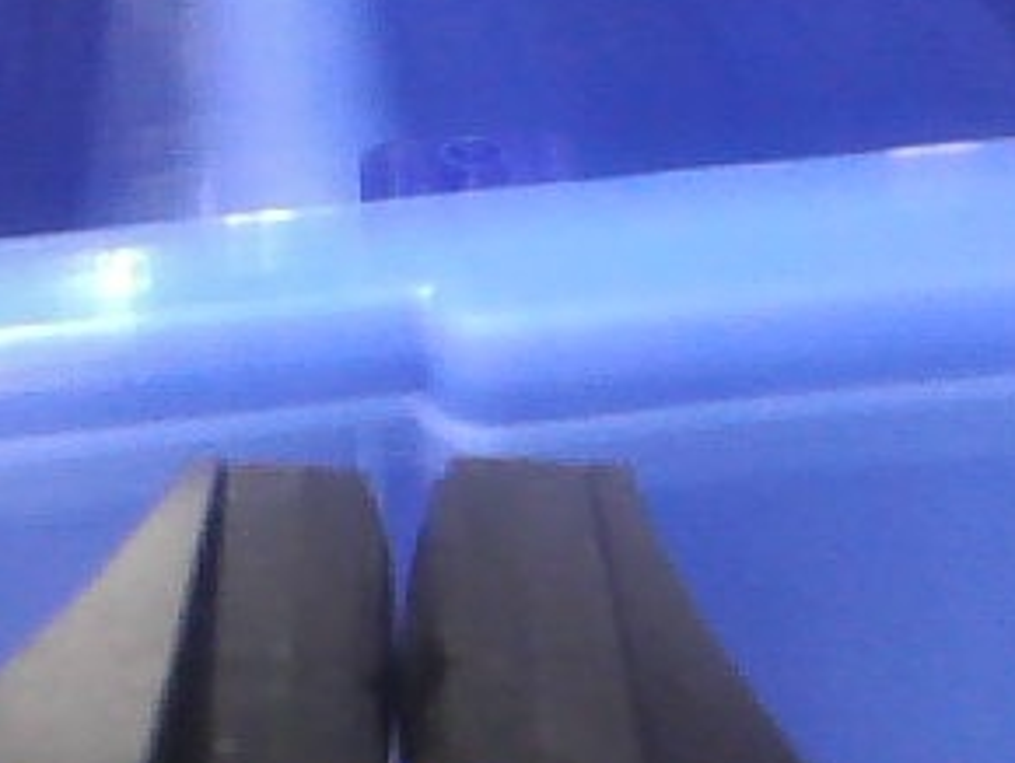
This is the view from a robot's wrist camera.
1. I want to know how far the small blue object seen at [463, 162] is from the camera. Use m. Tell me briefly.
The small blue object seen at [463, 162] sits about 0.349 m away.
